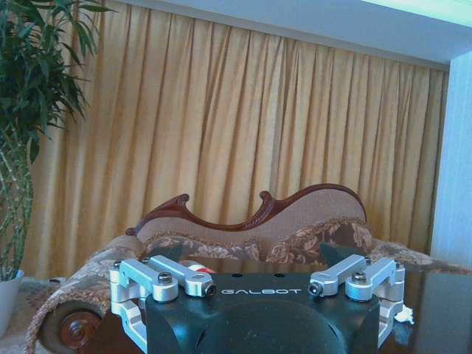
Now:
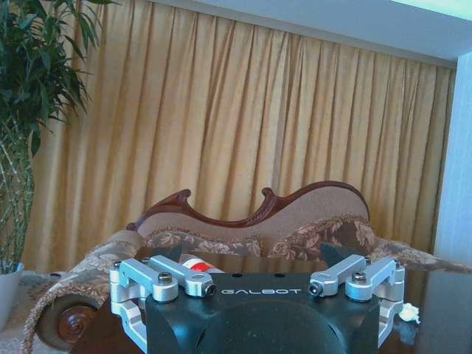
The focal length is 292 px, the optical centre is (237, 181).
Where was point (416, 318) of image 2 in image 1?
[410, 319]
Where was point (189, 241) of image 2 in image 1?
[188, 245]
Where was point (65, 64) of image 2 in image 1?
[63, 71]
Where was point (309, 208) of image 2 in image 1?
[307, 211]
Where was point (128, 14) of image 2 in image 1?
[125, 21]
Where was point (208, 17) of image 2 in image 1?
[204, 23]
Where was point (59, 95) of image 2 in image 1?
[57, 102]
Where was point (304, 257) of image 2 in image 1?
[303, 260]
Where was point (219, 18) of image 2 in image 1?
[215, 23]
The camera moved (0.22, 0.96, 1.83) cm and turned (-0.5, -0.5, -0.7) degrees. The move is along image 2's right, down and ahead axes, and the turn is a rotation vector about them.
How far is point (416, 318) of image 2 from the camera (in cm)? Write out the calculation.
Same point in image 1: (410, 319)
Lens distortion: small
Corrected for the turn = (410, 319) rotated by (0.5, 0.5, 0.7) degrees = (411, 319)
Shift in x = 411 − 416 = -5 px, too small to triangulate
Depth by eye ≈ 51.3 cm
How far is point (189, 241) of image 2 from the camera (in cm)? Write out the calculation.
Same point in image 1: (188, 245)
Lens distortion: small
Corrected for the turn = (188, 245) rotated by (0.5, 0.5, 0.7) degrees = (190, 242)
Shift in x = 190 − 189 = 1 px, too small to triangulate
Depth by eye ≈ 166.8 cm
